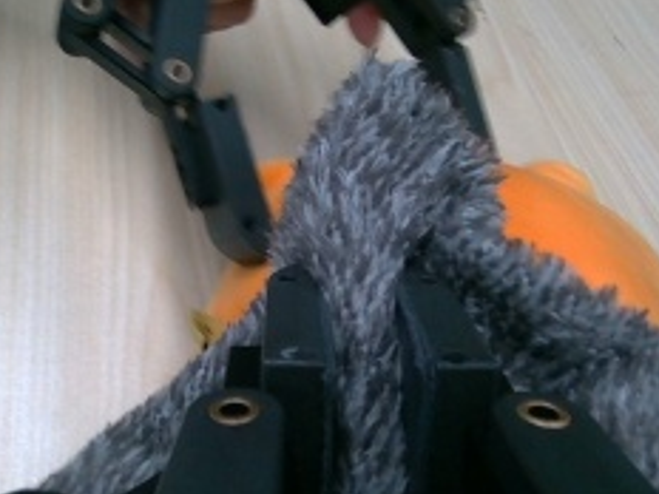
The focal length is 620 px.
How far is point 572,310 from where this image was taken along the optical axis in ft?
0.313

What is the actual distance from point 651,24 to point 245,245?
365 mm

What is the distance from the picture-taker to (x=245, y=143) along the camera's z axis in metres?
0.138

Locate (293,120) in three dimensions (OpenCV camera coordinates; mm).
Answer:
(-16, -56, 275)

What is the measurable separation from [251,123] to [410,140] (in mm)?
179

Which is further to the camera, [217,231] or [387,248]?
[217,231]

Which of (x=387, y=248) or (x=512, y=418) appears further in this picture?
(x=387, y=248)

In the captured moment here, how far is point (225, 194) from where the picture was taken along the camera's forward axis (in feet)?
0.446

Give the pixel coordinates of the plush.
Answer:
(569,231)

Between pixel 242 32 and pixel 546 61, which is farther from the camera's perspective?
pixel 546 61

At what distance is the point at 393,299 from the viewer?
88mm

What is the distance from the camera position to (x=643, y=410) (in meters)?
0.091

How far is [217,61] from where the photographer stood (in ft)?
0.943

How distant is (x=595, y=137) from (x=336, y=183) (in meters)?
0.260

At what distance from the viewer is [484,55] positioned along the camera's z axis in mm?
337

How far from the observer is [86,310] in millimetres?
199

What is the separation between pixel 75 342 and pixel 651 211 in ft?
0.836

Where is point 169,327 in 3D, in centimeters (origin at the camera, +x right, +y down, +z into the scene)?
(-5.4, 2.7, 20.2)
